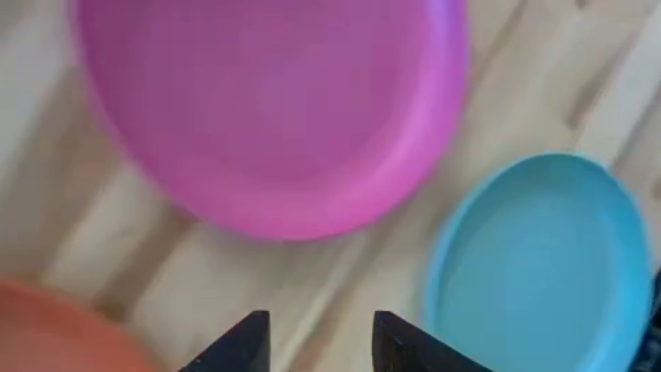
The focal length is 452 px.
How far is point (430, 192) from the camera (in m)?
0.274
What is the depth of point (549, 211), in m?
0.302
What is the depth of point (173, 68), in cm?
21.6
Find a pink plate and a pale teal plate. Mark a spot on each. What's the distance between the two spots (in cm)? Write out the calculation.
Pink plate: at (271, 103), depth ≈ 23.4 cm
Pale teal plate: at (540, 278), depth ≈ 30.8 cm
Offset in the image plane ≈ 20.6 cm
Depth offset = 30.8 - 23.4 = 7.4 cm
Distance = √(offset in the image plane² + depth offset²) = √(20.6² + 7.4²) = 21.9 cm
